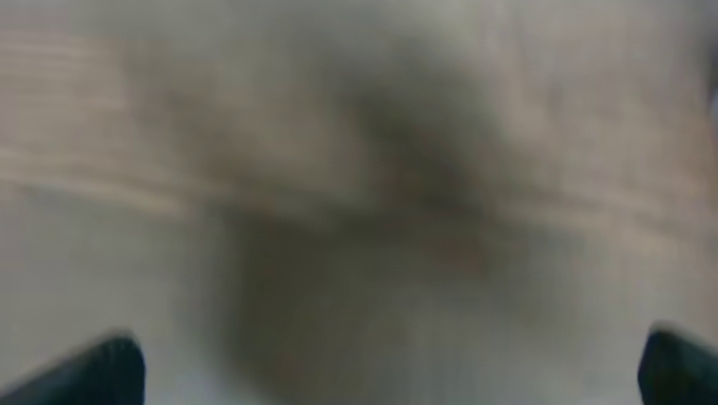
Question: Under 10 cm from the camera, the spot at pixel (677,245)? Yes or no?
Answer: No.

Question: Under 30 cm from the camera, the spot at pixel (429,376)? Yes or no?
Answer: Yes.

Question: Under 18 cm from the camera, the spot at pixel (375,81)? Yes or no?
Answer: No.

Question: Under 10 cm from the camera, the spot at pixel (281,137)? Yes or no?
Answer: No.

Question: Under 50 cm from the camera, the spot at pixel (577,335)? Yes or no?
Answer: Yes.

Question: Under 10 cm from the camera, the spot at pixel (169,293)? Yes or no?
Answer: No.

